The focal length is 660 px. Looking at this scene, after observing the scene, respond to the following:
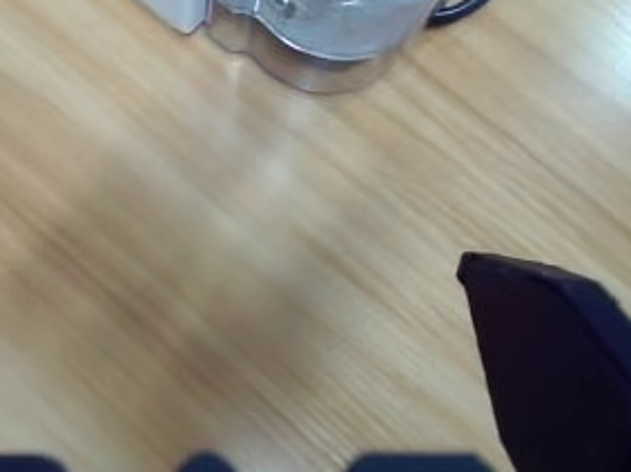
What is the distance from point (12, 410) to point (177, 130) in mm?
118

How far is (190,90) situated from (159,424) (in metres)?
0.125

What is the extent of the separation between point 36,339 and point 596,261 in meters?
0.207

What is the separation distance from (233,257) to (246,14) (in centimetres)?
8.5

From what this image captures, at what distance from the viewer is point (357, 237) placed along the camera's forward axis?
25.1cm

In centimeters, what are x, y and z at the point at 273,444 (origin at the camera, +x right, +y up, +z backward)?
(-1.4, -7.2, -22.6)

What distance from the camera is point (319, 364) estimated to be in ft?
0.776

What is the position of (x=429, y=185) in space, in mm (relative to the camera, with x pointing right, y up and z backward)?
(42, 18, -262)

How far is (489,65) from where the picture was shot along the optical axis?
0.917ft

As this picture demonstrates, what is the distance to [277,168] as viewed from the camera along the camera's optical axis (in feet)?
0.827

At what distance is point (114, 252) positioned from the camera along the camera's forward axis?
231 millimetres

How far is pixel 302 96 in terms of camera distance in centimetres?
26.1

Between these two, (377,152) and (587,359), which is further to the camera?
(377,152)

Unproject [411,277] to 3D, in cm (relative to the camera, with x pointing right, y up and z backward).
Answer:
(3.5, -1.5, -25.1)

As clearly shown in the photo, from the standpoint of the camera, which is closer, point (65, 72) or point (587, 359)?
point (587, 359)

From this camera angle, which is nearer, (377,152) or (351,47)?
(351,47)

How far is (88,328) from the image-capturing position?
0.730 ft

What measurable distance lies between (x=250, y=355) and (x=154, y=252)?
0.051m

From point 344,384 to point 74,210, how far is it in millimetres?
116

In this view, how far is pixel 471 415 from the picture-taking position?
0.243m

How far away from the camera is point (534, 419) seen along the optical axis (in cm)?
10.3

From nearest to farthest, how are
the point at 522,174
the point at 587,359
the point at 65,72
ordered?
1. the point at 587,359
2. the point at 65,72
3. the point at 522,174

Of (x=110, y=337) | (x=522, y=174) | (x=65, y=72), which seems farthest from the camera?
(x=522, y=174)
